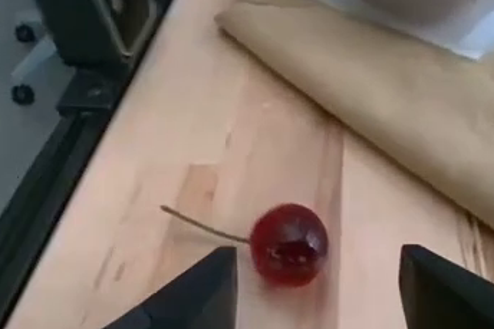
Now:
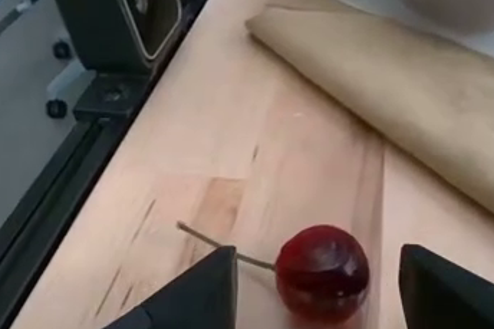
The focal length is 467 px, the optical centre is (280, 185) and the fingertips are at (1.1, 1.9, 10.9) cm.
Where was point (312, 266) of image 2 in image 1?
[281, 238]
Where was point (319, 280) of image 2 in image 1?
[286, 251]
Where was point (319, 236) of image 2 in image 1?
[286, 213]
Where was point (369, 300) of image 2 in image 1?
[330, 266]
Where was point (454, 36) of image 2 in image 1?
[407, 29]
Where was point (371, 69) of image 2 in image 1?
[332, 62]
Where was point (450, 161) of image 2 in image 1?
[400, 144]
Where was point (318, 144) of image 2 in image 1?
[284, 131]
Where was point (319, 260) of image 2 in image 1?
[286, 234]
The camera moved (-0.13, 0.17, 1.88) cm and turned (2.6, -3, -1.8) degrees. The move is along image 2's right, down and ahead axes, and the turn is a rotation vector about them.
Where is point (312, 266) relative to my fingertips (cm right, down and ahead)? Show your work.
Match in image 1: (281, 238)
Lens distortion: small
Without the rotation = (281, 238) rotated by (-2.6, 3, 1.8) degrees = (304, 260)
Disparity in x = 304 - 312 = -8 px, too small to triangulate
Depth by eye ≈ 10.8 cm
Right of the camera = (x - centre x) · depth / focal length = (312 - 280) · 10.8 / 467 = 0.7 cm
Down from the camera = (y - centre y) · depth / focal length = (266 - 185) · 10.8 / 467 = 1.9 cm
From the fingertips = (right, down, depth) - fingertips = (0.7, 1.9, 10.8) - (1.1, 1.9, 10.9) = (-0.4, 0.0, -0.1) cm
If I closed now, would that point be between the fingertips? yes
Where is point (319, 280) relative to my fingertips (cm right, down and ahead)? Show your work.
Match in image 1: (286, 251)
Lens distortion: small
Without the rotation = (286, 251) rotated by (-2.6, 3, 1.8) degrees = (308, 273)
Disparity in x = 308 - 319 = -11 px
Pixels from centre = 308 - 280 = 28 px
Depth = (focal length · move right - pixels from centre · move ahead) / disparity = (467 · (-0.13) - 28 · 1.88) / (-11) = (-60.71 - 52.64) / (-11) = -113.35 / (-11) = 10.3 cm
Right of the camera = (x - centre x) · depth / focal length = (319 - 280) · 10.3 / 467 = 0.9 cm
Down from the camera = (y - centre y) · depth / focal length = (280 - 185) · 10.3 / 467 = 2.1 cm
From the fingertips = (right, down, depth) - fingertips = (0.9, 2.1, 10.3) - (1.1, 1.9, 10.9) = (-0.2, 0.2, -0.6) cm
If I closed now, would that point be between the fingertips? yes
